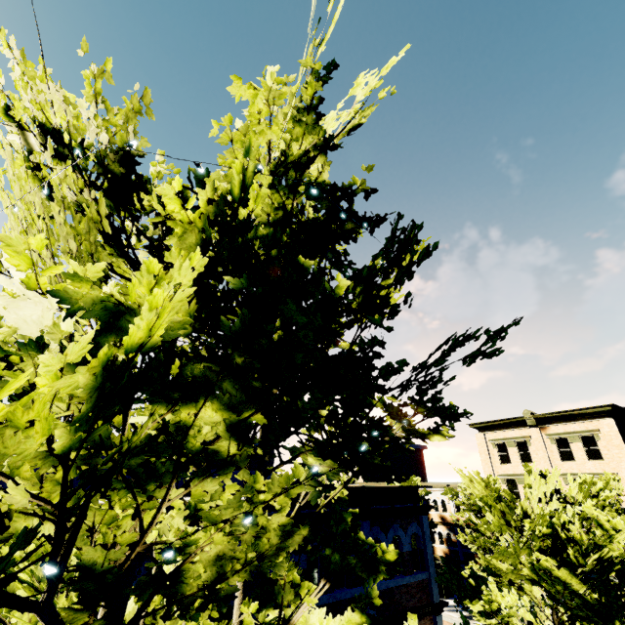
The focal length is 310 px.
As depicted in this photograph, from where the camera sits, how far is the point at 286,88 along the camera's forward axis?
4.71 metres

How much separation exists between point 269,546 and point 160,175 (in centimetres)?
680

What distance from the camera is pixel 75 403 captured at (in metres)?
2.00

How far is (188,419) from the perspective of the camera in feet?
7.39

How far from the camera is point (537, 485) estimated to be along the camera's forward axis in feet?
32.3

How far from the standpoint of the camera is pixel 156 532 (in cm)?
434

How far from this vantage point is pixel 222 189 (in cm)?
340

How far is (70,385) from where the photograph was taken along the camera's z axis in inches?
49.8

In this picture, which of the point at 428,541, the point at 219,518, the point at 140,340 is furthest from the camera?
the point at 428,541

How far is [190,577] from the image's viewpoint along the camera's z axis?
8.57 feet

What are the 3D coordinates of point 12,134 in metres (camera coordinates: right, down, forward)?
(-4.10, -2.43, 4.26)

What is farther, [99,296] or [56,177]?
[56,177]

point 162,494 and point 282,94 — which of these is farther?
point 282,94

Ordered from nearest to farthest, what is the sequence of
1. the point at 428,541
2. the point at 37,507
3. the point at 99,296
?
1. the point at 99,296
2. the point at 37,507
3. the point at 428,541

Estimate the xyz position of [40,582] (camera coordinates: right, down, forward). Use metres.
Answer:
(-3.85, 3.82, 4.42)

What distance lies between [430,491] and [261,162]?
116 feet

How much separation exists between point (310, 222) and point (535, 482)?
36.3 ft

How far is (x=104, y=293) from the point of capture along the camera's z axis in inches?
74.3

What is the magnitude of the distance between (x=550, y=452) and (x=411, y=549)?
22957 millimetres

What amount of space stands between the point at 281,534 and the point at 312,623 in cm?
208

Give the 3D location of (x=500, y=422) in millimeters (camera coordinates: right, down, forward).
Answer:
(17859, 10437, 29688)

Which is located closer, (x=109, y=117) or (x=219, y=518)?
(x=219, y=518)

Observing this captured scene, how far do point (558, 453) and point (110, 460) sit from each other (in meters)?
34.1
